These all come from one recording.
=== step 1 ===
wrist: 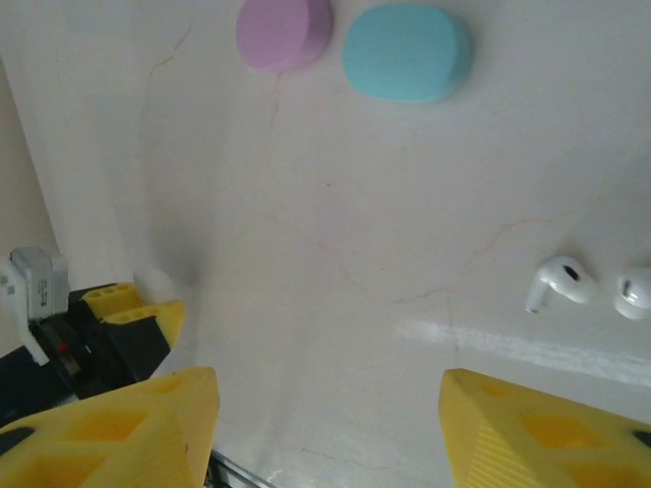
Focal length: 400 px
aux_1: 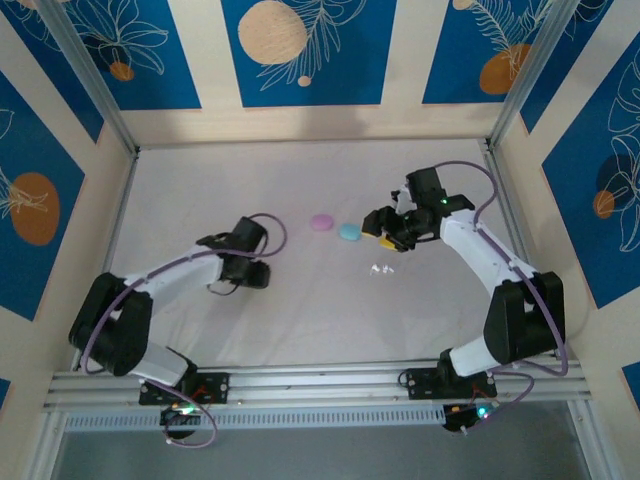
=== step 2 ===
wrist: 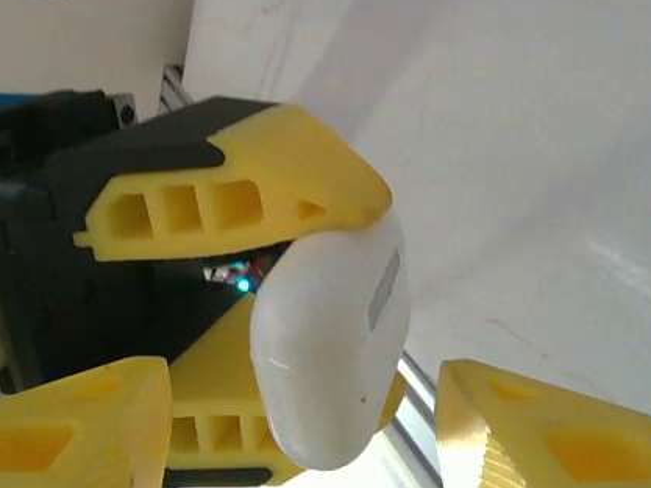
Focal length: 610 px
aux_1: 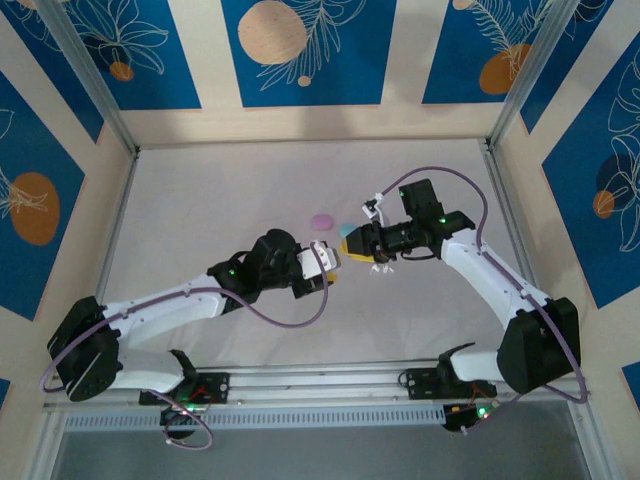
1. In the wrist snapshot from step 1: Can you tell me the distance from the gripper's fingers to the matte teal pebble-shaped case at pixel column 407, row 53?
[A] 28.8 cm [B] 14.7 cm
B
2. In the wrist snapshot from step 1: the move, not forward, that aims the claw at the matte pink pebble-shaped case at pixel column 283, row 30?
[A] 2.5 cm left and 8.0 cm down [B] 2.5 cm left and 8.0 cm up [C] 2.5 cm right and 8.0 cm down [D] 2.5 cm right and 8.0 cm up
B
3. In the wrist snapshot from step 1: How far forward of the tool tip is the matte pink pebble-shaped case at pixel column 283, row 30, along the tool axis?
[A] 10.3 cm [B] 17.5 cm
B
